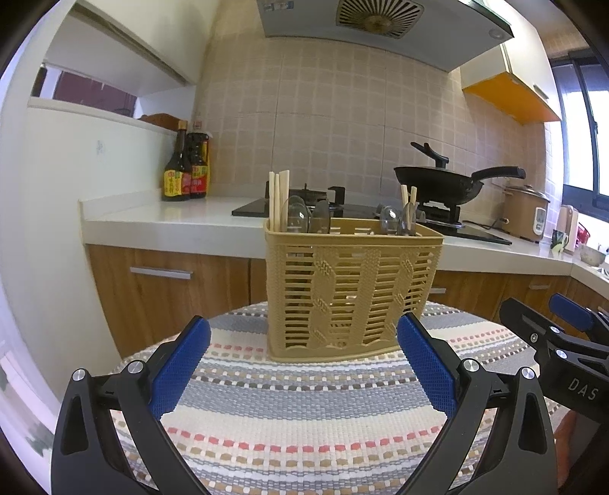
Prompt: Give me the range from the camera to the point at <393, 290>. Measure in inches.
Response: Depth: 8.8in.

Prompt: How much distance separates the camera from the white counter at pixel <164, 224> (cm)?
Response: Maybe 33.9cm.

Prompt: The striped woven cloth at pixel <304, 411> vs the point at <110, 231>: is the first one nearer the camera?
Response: yep

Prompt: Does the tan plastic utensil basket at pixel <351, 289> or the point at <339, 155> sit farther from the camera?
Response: The point at <339, 155> is further away.

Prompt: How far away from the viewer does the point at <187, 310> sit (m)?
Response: Depth: 0.403m.

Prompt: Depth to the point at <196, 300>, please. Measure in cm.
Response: Maybe 39.6cm.

